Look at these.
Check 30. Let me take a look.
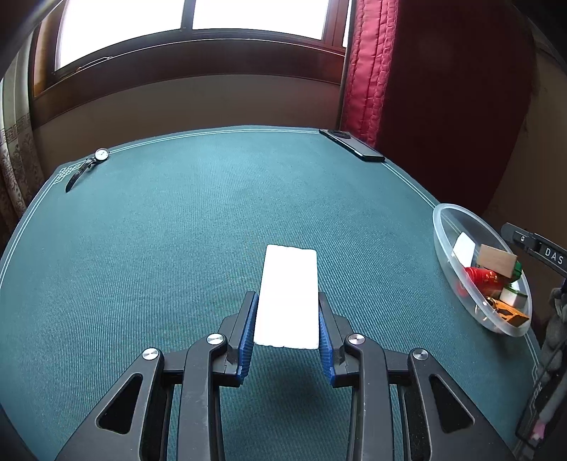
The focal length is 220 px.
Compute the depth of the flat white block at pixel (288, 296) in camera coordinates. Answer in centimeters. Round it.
10 centimetres
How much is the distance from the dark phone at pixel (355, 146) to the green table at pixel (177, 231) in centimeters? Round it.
40 centimetres
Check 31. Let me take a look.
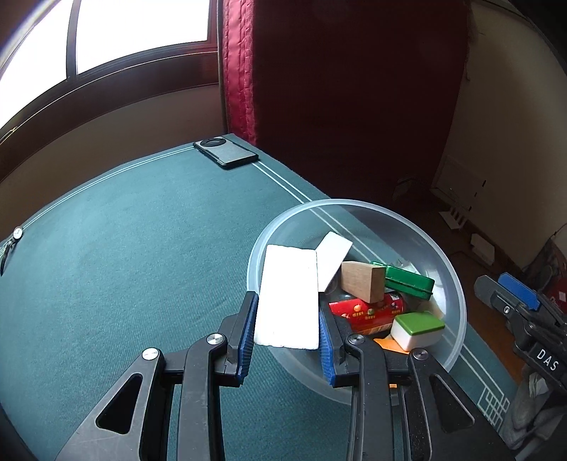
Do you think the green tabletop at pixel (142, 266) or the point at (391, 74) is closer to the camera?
the green tabletop at pixel (142, 266)
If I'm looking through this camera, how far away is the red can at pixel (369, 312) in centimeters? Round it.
16 centimetres
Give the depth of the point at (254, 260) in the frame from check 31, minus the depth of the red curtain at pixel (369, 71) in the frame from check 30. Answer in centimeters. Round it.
-22 centimetres
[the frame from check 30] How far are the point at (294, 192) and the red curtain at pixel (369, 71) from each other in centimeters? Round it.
44 centimetres
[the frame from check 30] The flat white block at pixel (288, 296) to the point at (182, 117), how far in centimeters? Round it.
61 centimetres
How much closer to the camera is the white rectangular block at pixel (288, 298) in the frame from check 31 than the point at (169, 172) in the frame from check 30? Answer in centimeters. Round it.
16 centimetres
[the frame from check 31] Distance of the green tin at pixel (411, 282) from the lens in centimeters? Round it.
16 centimetres
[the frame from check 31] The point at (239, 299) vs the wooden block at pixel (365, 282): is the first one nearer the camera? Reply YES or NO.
NO
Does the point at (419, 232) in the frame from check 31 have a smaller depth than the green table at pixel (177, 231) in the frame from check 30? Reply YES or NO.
NO
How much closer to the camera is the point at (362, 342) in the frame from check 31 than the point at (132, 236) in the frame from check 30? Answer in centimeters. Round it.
11 centimetres
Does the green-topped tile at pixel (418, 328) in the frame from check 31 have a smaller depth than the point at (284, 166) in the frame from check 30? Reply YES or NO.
YES
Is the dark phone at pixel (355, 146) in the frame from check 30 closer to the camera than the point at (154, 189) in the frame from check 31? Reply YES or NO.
NO
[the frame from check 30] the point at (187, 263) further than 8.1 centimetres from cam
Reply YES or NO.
YES
